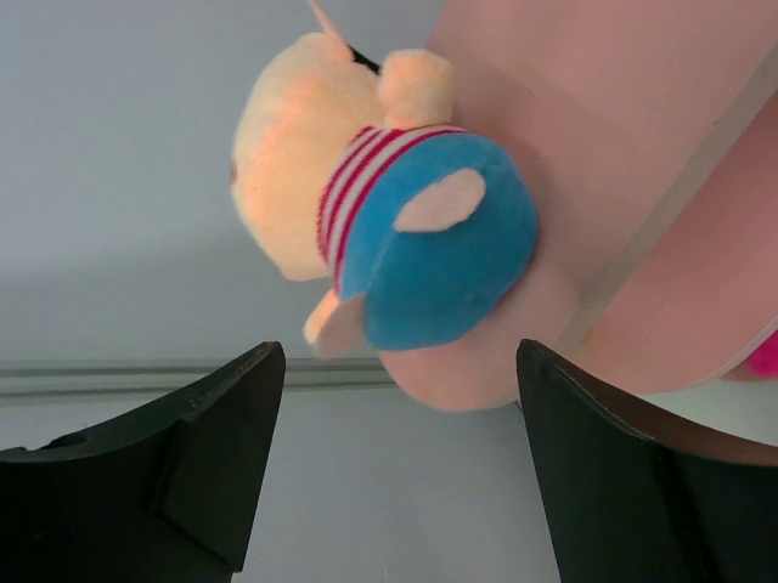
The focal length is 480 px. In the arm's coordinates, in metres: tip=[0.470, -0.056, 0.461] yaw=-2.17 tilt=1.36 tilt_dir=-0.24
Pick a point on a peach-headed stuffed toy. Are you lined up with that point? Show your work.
Peach-headed stuffed toy: pixel (360, 188)
Going straight down, the gripper lands at: (556, 368)
Gap right in the picture ≈ -0.011 m
Gap up in the picture ≈ 0.060 m
Picture right, in the arm's axes = (cos(yaw), sin(yaw)) = (cos(-2.17), sin(-2.17)) = (-0.564, -0.826)
Picture up, in the arm's axes = (-sin(yaw), cos(yaw)) = (0.826, -0.564)
Move = gap right × picture right + gap up × picture up = -0.011 × (-0.564, -0.826) + 0.060 × (0.826, -0.564) = (0.056, -0.025) m
Goal = tip + move = (0.470, -0.056) + (0.056, -0.025) = (0.526, -0.081) m
Distance to move = √(0.056² + (-0.025)²) = 0.061 m
Lined up (within 0.02 m)? 0.061 ≥ 0.02, so no
